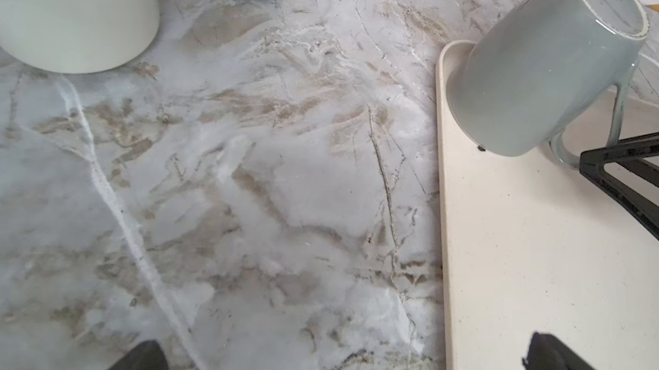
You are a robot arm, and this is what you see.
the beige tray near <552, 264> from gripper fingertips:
19.6 centimetres
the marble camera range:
19.0 centimetres
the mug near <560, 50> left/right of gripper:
Right
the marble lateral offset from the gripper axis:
Left: 7.9 centimetres
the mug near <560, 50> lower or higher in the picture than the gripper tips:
Higher
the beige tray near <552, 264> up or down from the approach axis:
Down
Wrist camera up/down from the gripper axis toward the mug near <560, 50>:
Up
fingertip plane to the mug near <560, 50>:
13.6 centimetres
